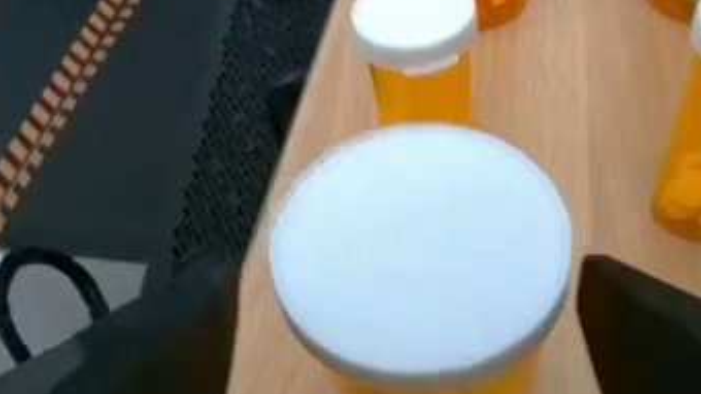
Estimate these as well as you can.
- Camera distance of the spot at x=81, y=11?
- 82.7 inches.
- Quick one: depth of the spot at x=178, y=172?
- 32.0 inches.
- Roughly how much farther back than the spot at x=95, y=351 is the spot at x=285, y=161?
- 4.6 inches.
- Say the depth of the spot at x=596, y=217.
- 6.5 inches.
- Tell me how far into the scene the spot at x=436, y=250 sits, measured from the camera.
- 3.7 inches.
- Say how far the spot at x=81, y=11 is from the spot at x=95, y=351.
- 89.5 inches.
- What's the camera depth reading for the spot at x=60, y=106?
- 71.6 inches.
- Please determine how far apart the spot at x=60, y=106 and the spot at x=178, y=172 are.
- 46.6 inches.
